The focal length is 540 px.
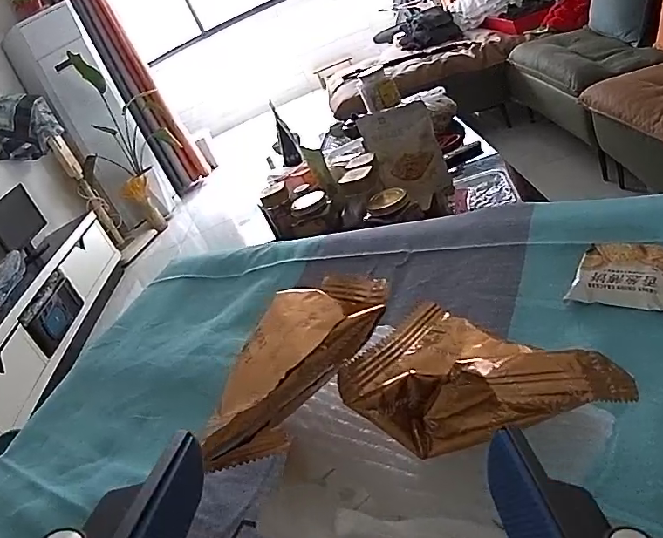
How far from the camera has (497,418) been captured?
6.25 inches

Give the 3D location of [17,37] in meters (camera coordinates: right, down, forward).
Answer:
(-2.075, -1.576, 2.881)

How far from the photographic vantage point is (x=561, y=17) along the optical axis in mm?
2062

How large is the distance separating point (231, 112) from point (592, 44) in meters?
3.653

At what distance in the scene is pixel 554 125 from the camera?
224.0cm

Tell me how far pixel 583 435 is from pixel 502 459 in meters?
0.082

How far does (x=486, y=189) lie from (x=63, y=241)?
231.8cm

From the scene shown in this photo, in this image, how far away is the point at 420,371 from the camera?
0.178m

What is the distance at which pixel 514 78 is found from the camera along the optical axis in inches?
84.27

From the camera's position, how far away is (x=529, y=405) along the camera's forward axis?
15.4 cm

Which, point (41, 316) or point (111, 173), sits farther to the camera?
point (111, 173)

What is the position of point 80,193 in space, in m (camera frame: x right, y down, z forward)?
(-1.588, -0.500, 3.123)

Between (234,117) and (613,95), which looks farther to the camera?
(234,117)

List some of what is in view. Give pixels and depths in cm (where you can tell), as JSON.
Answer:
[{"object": "white snack packet", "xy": [630, 280], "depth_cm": 24.8}, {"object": "clear plastic bag", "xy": [381, 470]}]

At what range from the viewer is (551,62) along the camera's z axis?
1721 millimetres

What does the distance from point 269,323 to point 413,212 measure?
2.766ft

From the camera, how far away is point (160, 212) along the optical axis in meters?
3.416

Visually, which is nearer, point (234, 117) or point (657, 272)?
point (657, 272)
